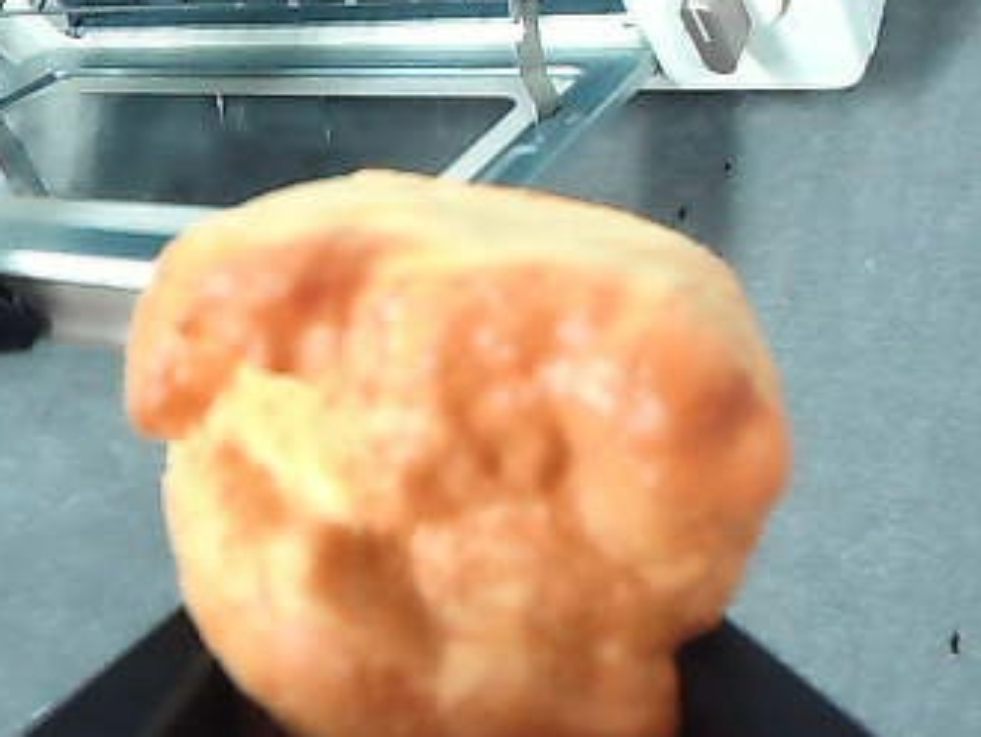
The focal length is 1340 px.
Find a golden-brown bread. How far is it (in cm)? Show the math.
Pixel: (477, 429)
Opposite edges: (129, 355), (728, 596)
Apparent size = sqrt((728 - 129)^2 + (596 - 355)^2) = 646 px
Real size: about 4.6 cm
Depth = focal length * real size / apparent size = 1340 * 4.6 / 646 = 9.5 cm
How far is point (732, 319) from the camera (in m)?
0.097
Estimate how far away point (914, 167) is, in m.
0.420
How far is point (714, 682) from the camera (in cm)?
9.7
